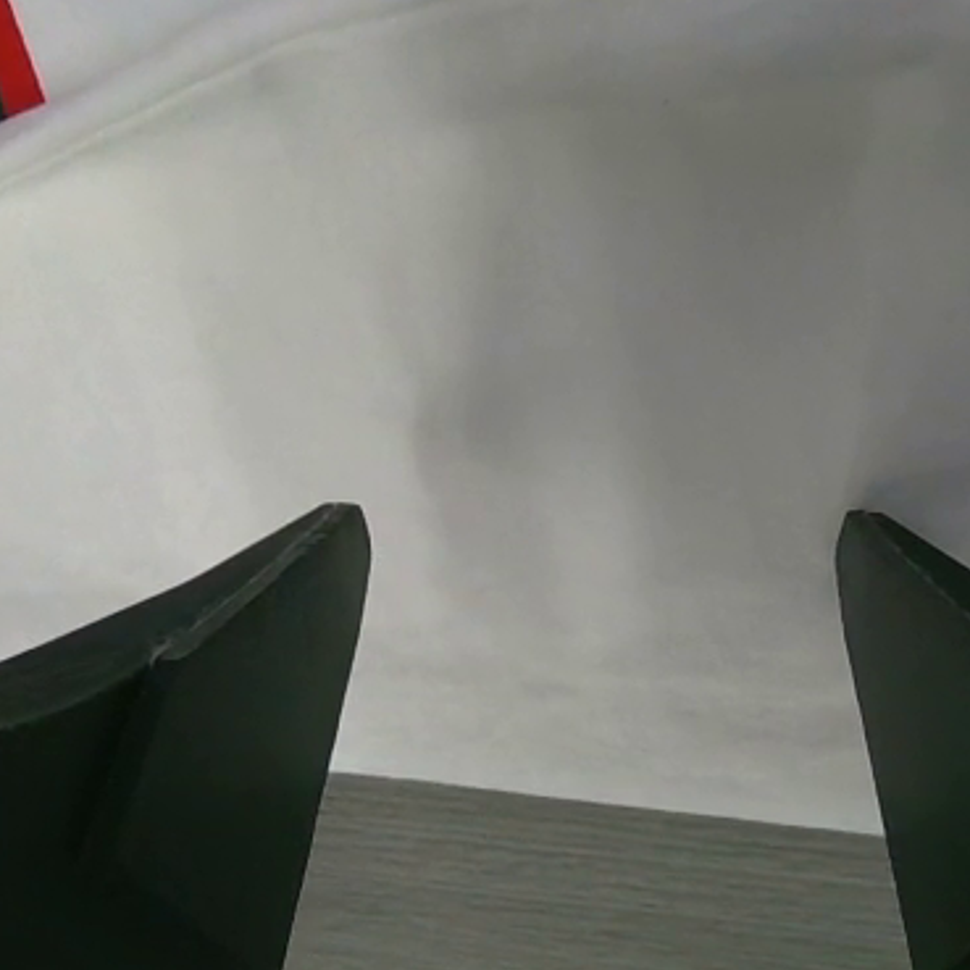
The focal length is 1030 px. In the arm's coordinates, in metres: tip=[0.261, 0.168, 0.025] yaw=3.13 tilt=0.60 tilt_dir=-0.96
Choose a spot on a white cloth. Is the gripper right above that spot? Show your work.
White cloth: pixel (955, 161)
Going straight down, the gripper lands at: (633, 497)
Error right in the image ≈ 0.042 m
Error up in the image ≈ 0.055 m
Image right, in the arm's axes = (cos(yaw), sin(yaw)) = (cos(3.13), sin(3.13)) = (-1.000, 0.012)
Image up, in the arm's axes = (-sin(yaw), cos(yaw)) = (-0.012, -1.000)
Move = error right × image right + error up × image up = 0.042 × (-1.000, 0.012) + 0.055 × (-0.012, -1.000) = (-0.043, -0.054) m
New position = tip + move = (0.261, 0.168) + (-0.043, -0.054) = (0.218, 0.114) m
Length of the move = √((-0.043)² + (-0.054)²) = 0.069 m
Lined up (within 0.02 m)? 0.069 ≥ 0.02, so no
